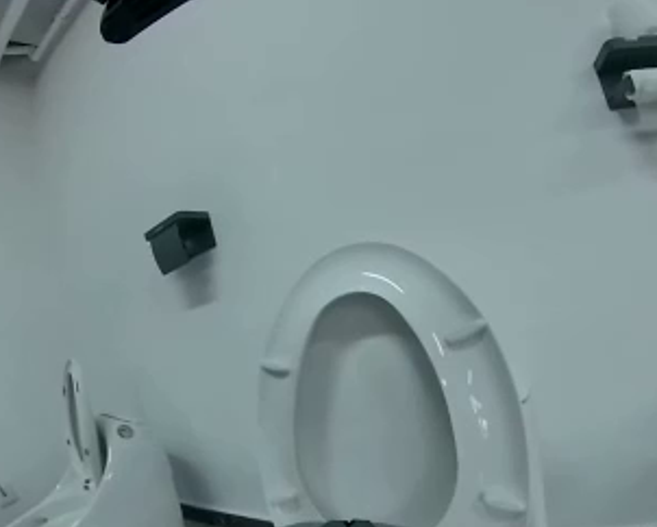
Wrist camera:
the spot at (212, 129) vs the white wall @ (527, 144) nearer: the white wall @ (527, 144)
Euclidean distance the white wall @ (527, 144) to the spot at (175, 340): 43 inches
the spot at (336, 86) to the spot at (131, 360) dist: 46 inches
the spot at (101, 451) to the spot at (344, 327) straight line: 35 inches
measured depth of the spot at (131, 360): 46 inches
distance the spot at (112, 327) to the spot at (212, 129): 34 inches
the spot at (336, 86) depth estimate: 30 inches
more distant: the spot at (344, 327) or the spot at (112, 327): the spot at (112, 327)
